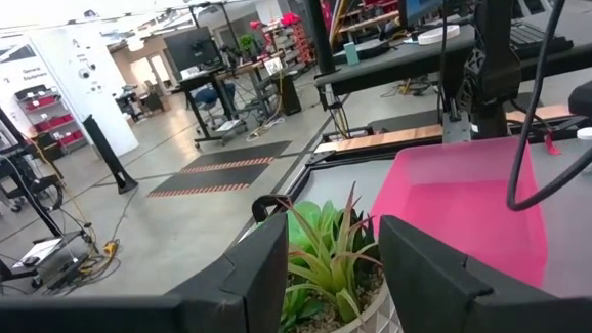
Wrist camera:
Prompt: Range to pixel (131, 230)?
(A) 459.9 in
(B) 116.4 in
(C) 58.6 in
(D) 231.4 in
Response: (B) 116.4 in

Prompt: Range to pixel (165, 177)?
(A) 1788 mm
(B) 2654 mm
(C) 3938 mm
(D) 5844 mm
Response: (C) 3938 mm

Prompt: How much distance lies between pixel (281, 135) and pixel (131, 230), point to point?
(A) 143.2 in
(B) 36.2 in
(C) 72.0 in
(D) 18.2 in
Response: (C) 72.0 in

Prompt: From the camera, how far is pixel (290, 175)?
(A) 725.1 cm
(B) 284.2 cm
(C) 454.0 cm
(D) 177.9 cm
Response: (B) 284.2 cm

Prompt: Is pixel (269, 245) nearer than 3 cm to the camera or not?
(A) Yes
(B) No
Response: (B) No

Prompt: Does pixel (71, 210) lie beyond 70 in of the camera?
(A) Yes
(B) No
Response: (A) Yes

